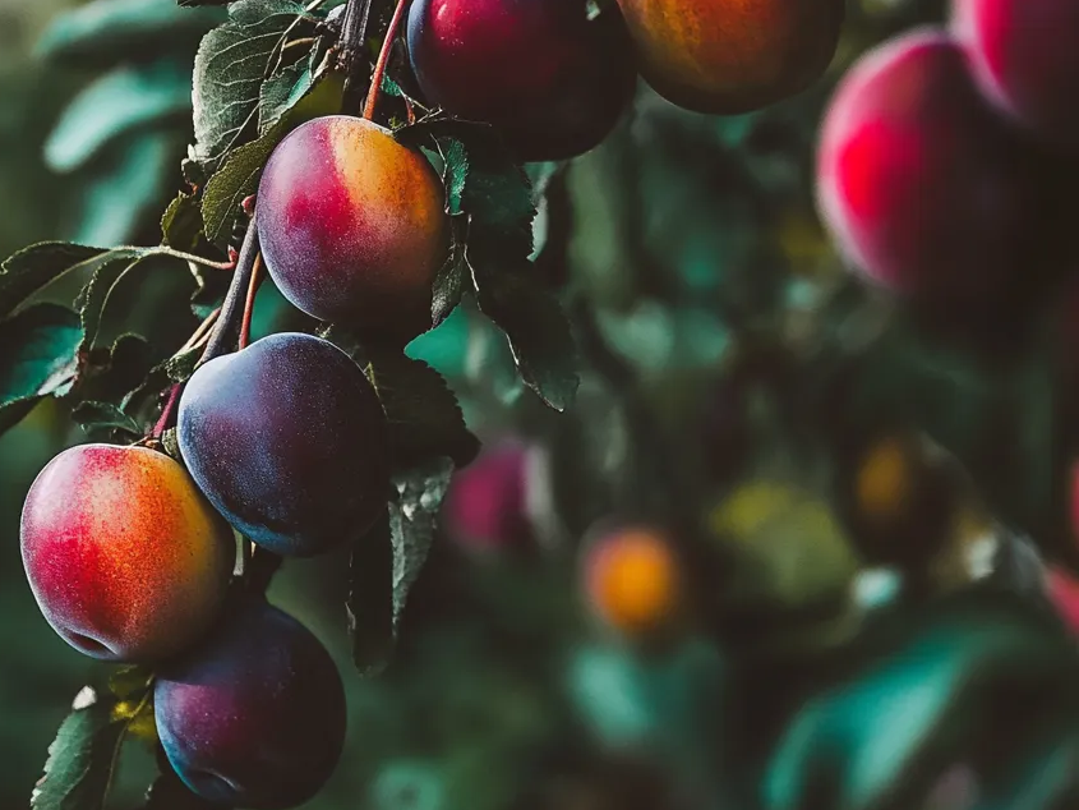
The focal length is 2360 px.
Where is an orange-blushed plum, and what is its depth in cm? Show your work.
Pixel: (923, 176)
Opposite edges: (879, 46), (968, 305)
Span in pixels = sqrt((968 - 879)^2 + (305 - 46)^2) = 274 px
Actual span: about 5.5 cm
Distance = focal length * actual span / span in pixels = 2360 * 5.5 / 274 = 47.4 cm
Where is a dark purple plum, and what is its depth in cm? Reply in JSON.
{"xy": [522, 46], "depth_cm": 47.3}
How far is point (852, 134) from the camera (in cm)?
49.3
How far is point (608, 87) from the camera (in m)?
0.490
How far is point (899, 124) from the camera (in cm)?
48.0
